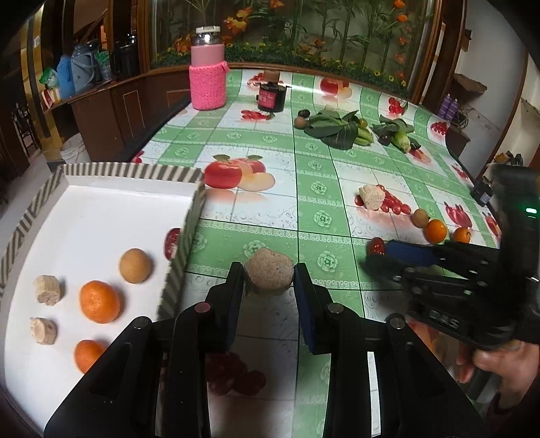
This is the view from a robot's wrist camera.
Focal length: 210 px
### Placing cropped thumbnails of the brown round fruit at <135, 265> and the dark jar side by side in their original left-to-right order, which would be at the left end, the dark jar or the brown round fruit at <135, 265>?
The brown round fruit

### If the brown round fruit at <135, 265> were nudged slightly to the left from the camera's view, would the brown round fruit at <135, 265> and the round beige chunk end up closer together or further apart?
Further apart

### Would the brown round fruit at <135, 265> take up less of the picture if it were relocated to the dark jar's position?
Yes

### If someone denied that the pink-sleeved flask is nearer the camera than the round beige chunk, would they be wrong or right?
Right

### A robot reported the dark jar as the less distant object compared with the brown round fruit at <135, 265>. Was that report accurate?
No

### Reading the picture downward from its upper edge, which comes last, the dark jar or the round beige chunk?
The round beige chunk

